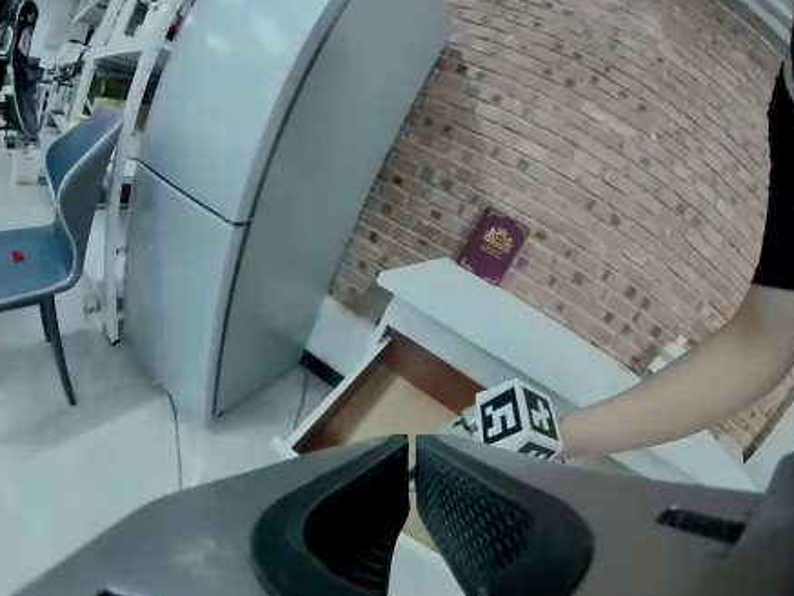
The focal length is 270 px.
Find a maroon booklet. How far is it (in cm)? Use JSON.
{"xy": [491, 248], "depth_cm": 86.0}
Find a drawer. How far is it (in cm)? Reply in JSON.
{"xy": [366, 404], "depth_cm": 51.3}
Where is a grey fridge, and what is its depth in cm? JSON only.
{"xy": [257, 113], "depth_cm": 40.3}
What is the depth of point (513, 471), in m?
0.066
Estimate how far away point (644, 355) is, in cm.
80.6
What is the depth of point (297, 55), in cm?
36.0
